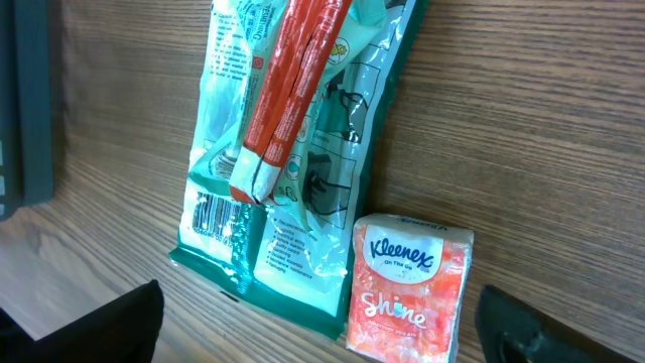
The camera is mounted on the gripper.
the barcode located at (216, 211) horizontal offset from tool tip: Left: 7.2 cm
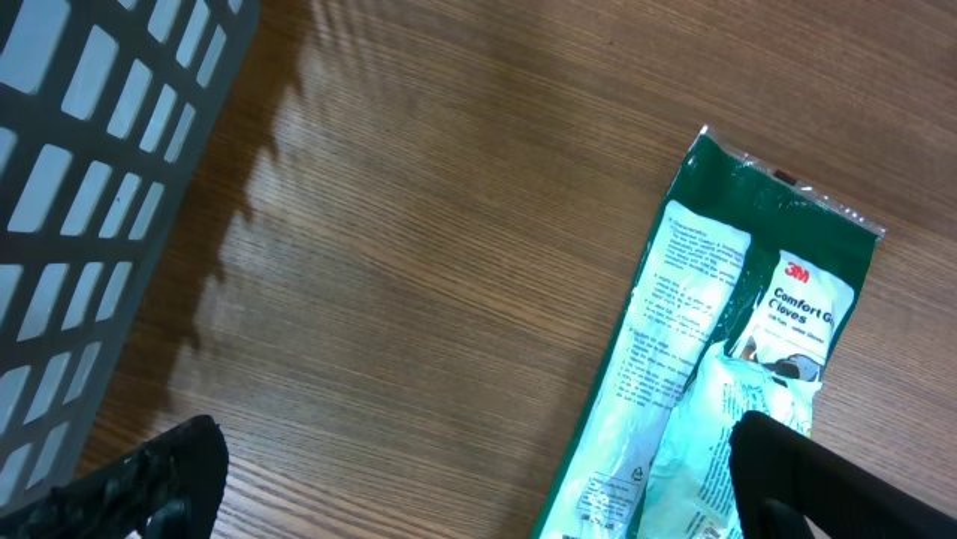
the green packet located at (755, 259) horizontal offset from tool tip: Right: 16.0 cm
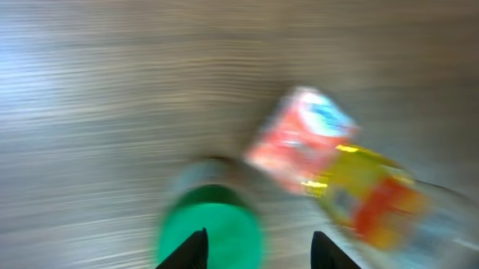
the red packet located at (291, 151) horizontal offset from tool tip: Right: 2.4 cm
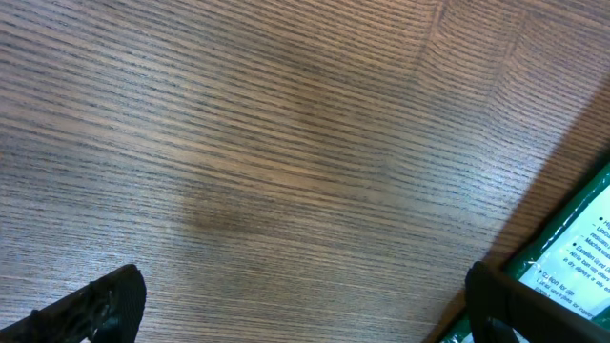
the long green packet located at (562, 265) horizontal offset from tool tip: Right: 12.1 cm
